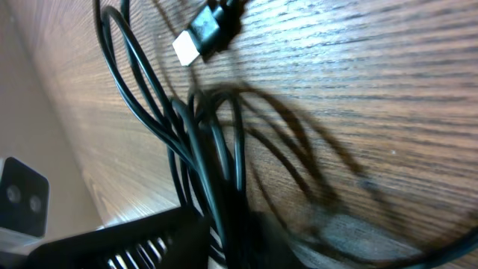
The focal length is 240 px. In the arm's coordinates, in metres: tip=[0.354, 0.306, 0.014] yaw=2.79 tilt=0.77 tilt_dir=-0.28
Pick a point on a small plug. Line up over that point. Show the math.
Small plug: pixel (208, 34)
Where the gripper would land: (236, 222)
Error right in the picture ≈ -0.035 m
Error up in the picture ≈ 0.065 m
Picture right, in the arm's axes = (cos(yaw), sin(yaw)) = (cos(2.79), sin(2.79)) = (-0.939, 0.344)
Picture up, in the arm's axes = (-sin(yaw), cos(yaw)) = (-0.344, -0.939)
Move = error right * picture right + error up * picture up = -0.035 * (-0.939, 0.344) + 0.065 * (-0.344, -0.939) = (0.011, -0.073) m
Goal = tip + move = (0.354, 0.306) + (0.011, -0.073) = (0.365, 0.233) m
Length of the move = sqrt(0.011^2 + (-0.073)^2) = 0.074 m
Lined up before the move (within 0.02 m)? 0.074 >= 0.02, so no
